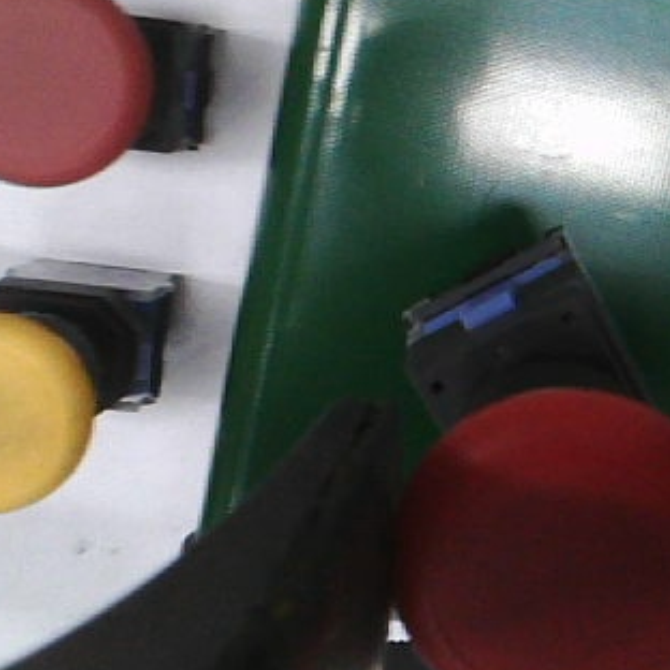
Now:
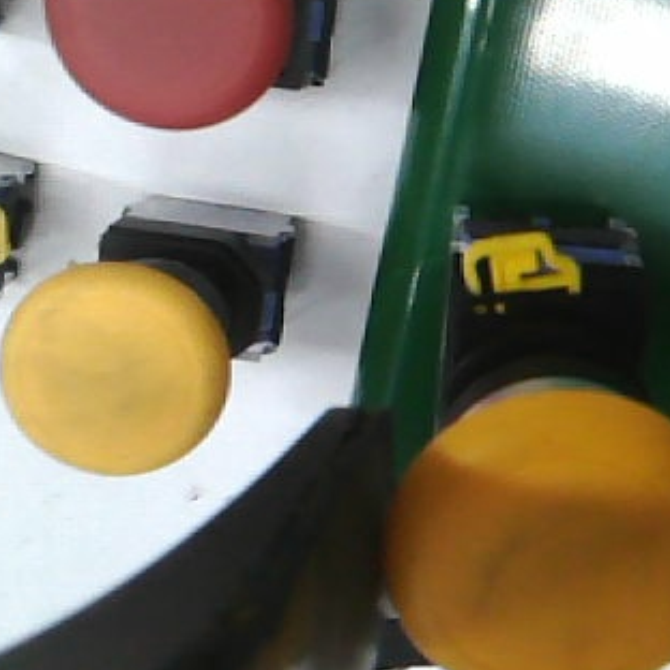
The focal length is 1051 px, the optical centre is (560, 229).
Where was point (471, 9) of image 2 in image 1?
[319, 75]
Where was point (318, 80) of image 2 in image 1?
[193, 145]
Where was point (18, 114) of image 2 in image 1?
out of view
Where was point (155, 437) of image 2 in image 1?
[22, 476]
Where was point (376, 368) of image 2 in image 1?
[237, 407]
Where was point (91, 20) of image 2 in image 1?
out of view
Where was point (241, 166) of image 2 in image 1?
[124, 230]
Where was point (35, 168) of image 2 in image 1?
out of view
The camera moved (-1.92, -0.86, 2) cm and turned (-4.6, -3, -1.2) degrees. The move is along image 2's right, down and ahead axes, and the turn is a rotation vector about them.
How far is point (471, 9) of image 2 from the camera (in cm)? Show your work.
Match in image 1: (319, 75)
Lens distortion: small
With the camera's turn undone = (319, 75) rotated by (4.6, 3, 1.2) degrees = (377, -15)
Parallax in x = 377 - 471 = -94 px
Pixels from centre = 377 - 560 = -183 px
Depth = (focal length * move right - pixels from centre * move ahead) / parallax = (1051 * (-1.92) - (-183) * 2) / (-94) = (-2017.92 - (-366)) / (-94) = -1651.92 / (-94) = 17.6 cm
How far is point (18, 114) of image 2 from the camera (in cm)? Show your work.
Match in image 1: out of view, so can't triangulate
Depth ~ 24.1 cm
